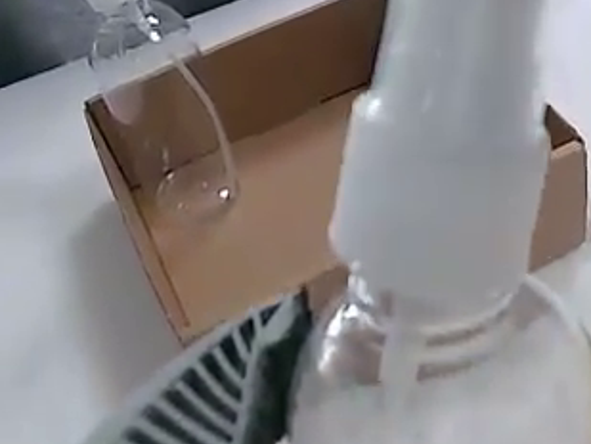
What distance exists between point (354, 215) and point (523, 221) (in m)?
0.020

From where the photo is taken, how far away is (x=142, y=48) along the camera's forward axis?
32.7 cm

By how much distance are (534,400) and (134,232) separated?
23.7 cm

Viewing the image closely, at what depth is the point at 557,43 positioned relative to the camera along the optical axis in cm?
40.7

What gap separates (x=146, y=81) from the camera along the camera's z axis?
33.8 centimetres

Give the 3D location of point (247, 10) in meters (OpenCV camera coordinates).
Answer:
(-0.028, -0.123, 0.502)

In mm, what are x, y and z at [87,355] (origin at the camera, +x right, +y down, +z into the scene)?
(-79, 50, 353)

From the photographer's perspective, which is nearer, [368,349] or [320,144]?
[368,349]

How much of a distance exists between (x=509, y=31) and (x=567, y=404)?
48mm

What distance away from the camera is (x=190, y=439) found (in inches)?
3.77

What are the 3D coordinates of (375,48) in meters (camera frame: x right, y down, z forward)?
(0.038, -0.084, 0.411)

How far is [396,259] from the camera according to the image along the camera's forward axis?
3.91 inches

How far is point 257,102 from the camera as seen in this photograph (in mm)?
405

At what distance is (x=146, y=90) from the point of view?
0.343 metres

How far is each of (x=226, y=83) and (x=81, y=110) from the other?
109 millimetres

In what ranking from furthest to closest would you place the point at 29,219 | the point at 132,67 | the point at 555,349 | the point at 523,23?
the point at 29,219 > the point at 132,67 > the point at 555,349 > the point at 523,23

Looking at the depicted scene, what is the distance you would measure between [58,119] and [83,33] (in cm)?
6.3

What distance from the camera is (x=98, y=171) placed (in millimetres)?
427

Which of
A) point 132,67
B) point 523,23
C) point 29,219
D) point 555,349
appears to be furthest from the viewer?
point 29,219

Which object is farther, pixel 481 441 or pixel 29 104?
pixel 29 104

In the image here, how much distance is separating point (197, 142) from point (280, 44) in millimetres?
59

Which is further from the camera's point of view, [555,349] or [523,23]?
[555,349]

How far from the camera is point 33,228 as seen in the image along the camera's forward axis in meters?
0.410
